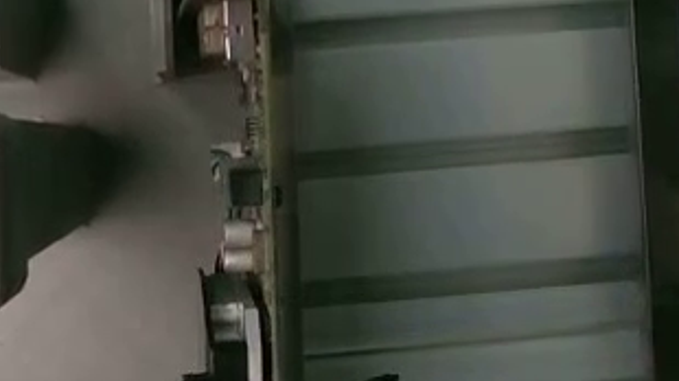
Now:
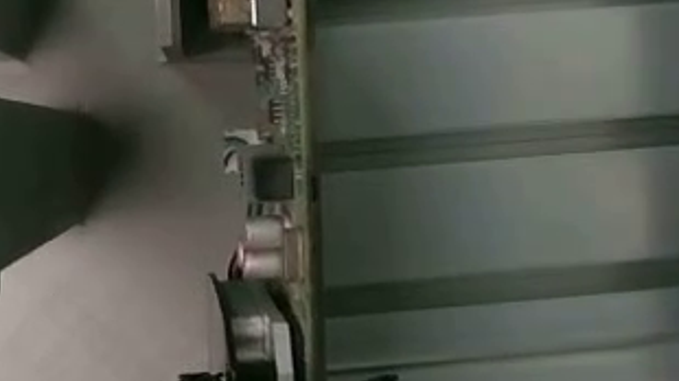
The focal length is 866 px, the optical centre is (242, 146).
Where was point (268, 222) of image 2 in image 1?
[242, 224]
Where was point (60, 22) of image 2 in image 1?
[66, 47]
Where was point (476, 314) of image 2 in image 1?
[437, 305]
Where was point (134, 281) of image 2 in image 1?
[133, 275]
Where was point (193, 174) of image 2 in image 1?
[186, 180]
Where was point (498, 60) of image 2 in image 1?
[456, 79]
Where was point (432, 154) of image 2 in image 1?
[398, 162]
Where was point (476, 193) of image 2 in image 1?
[437, 197]
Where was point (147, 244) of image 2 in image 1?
[145, 242]
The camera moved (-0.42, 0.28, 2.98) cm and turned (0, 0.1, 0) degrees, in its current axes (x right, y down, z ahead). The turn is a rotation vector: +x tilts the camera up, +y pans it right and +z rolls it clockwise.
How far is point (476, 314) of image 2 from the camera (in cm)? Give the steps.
Match in image 1: (437, 305)
Lens distortion: small
Corrected for the turn = (437, 305) rotated by (0, -0.1, 0) degrees = (435, 305)
Disparity in x = 435 - 476 = -41 px
Pixels from centre = 435 - 242 = 193 px
Depth = (focal length × move right - pixels from centre × move ahead) / disparity = (866 × (-0.42) - 193 × 2.98) / (-41) = (-363.72 - 575.14) / (-41) = -938.86 / (-41) = 22.9 cm
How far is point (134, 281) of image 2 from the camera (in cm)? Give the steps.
Match in image 1: (133, 275)
Lens distortion: small
Corrected for the turn = (133, 275) rotated by (0, -0.1, 0) degrees = (131, 275)
Disparity in y = 275 - 281 = -6 px, too small to triangulate
Depth ≈ 23.1 cm
